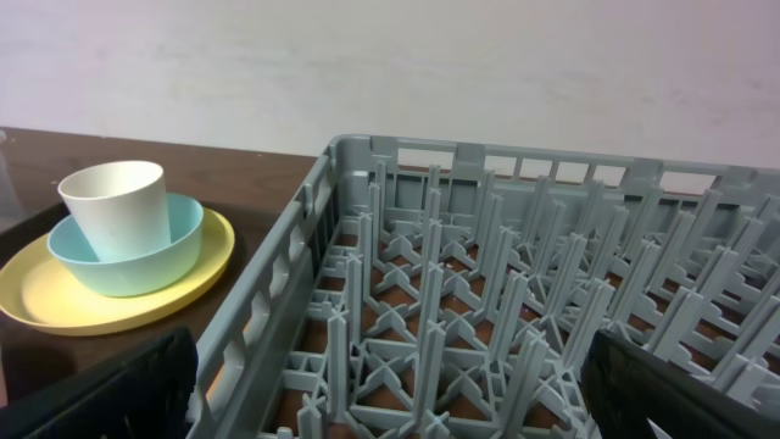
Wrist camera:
> Is the cup farther from the left or right edge of the photo?
A: left
B: right
B: right
> Suppose the right side of the image were blacked out. Would the cup be hidden?
A: yes
B: no
B: no
